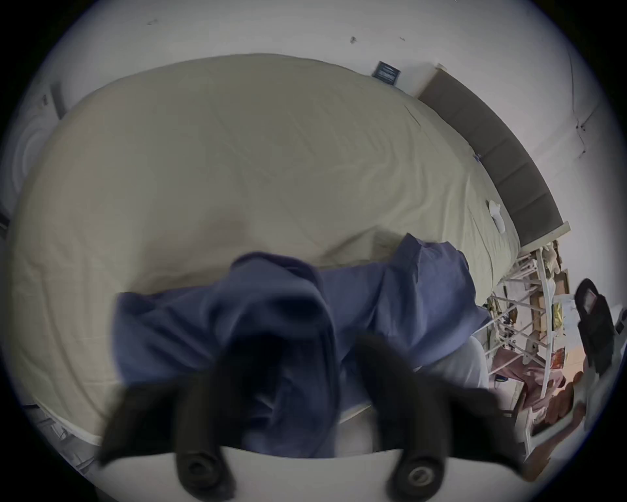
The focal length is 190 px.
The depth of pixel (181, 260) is 5.8 inches.
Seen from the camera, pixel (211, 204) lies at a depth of 6.9 inches.
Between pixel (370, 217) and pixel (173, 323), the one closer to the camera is pixel (173, 323).
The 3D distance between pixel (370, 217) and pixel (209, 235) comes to 7.7 inches.
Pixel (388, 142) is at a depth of 13.4 inches.
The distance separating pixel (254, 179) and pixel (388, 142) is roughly 12.3 inches.
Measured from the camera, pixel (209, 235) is 6.5 inches away.
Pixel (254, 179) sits 8.0 inches from the camera.
